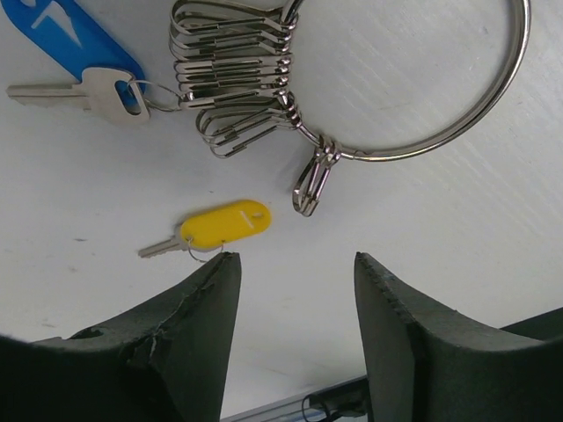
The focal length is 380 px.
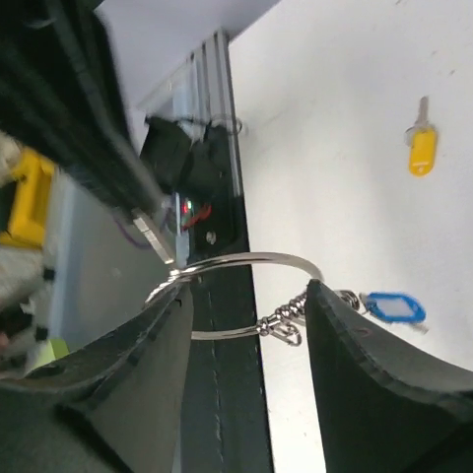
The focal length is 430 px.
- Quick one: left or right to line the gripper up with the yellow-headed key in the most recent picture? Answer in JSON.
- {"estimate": "right"}
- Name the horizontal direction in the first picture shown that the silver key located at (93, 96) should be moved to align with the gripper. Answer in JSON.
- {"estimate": "right"}
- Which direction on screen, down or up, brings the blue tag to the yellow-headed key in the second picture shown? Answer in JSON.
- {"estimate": "up"}
